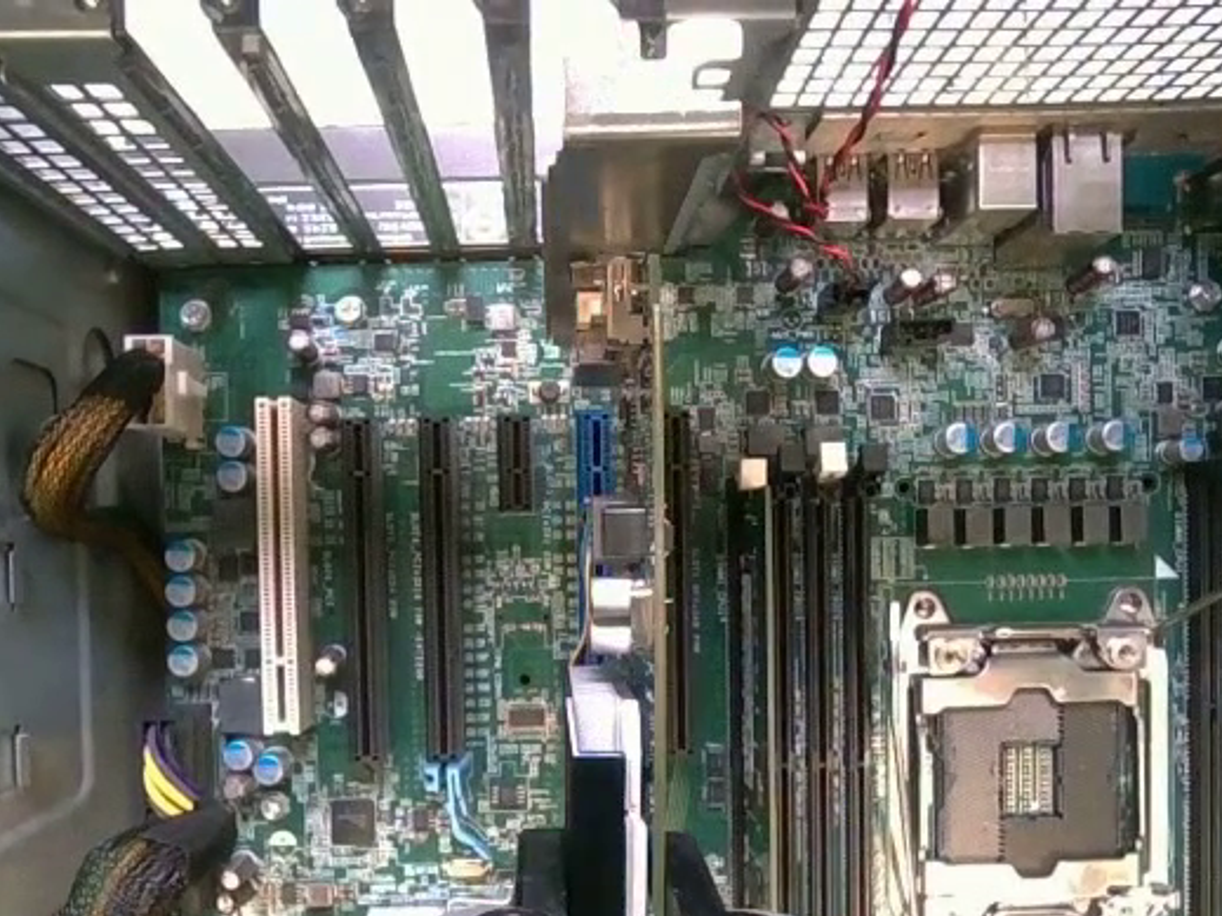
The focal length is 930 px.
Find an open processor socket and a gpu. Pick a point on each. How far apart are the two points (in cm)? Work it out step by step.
Open processor socket: at (1027, 778), depth ~ 24.6 cm
Gpu: at (606, 707), depth ~ 15.0 cm
Offset across the image ~ 12.4 cm
Depth offset = 24.6 - 15.0 = 9.6 cm
Distance = sqrt(offset across the image**2 + depth offset**2) = sqrt(12.4**2 + 9.6**2) = 15.7 cm
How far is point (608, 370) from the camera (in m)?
0.232
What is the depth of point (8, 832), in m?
0.188
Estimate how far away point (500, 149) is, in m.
0.185
